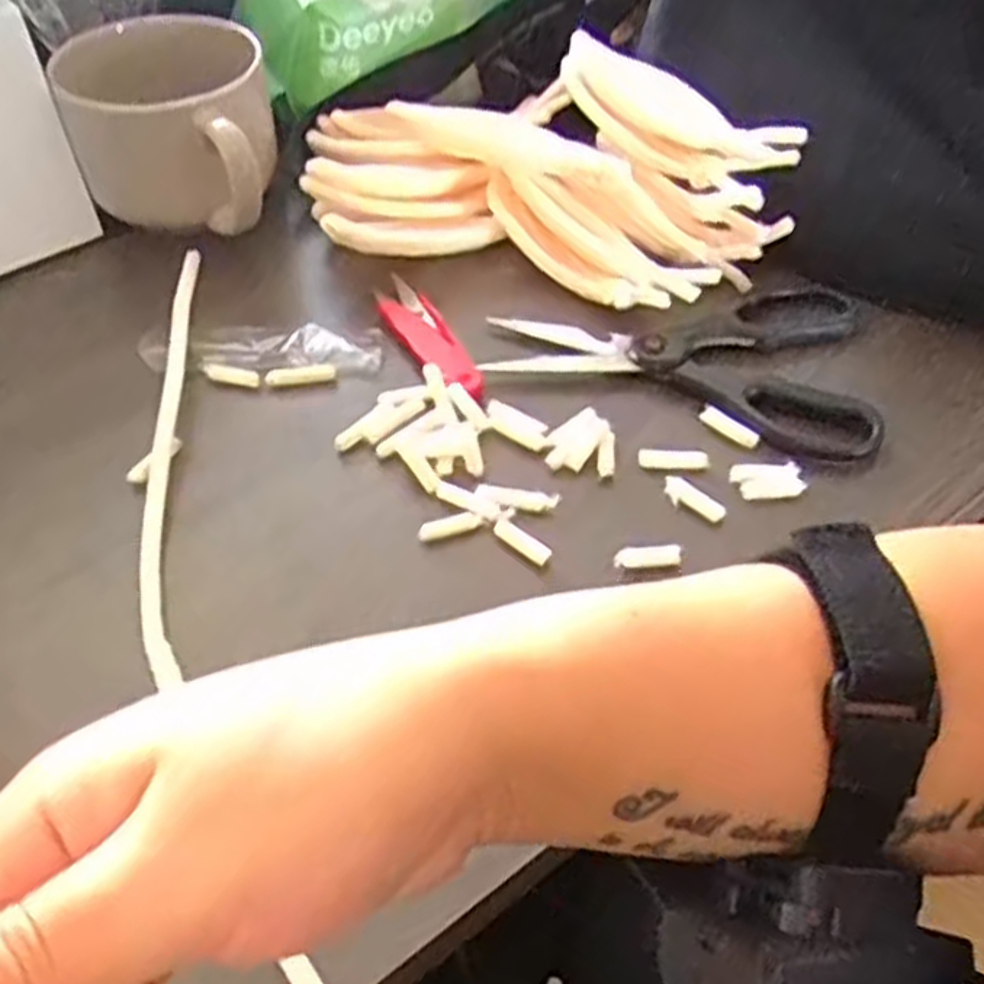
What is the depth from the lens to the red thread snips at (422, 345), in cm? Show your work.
Opposite edges: (386, 295), (474, 399)
Actual size parallel to the image plane ≈ 6.7 cm
Apparent size = √((474 − 386)² + (399 − 295)²) = 136 px
Focal length ≈ 1000 px
Depth = focal length × actual size / apparent size = 1000 × 6.7 / 136 = 49.3 cm
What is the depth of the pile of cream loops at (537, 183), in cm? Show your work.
Opposite edges: (316, 124), (795, 228)
Actual size parallel to the image plane ≈ 26.2 cm
Apparent size = √((795 − 316)² + (228 − 124)²) = 490 px
Depth = focal length × actual size / apparent size = 1000 × 26.2 / 490 = 53.5 cm
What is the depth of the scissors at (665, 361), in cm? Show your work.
Opposite edges: (486, 320), (882, 430)
Actual size parallel to the image plane ≈ 20.0 cm
Apparent size = √((882 − 486)² + (430 − 320)²) = 411 px
Depth = focal length × actual size / apparent size = 1000 × 20.0 / 411 = 48.7 cm
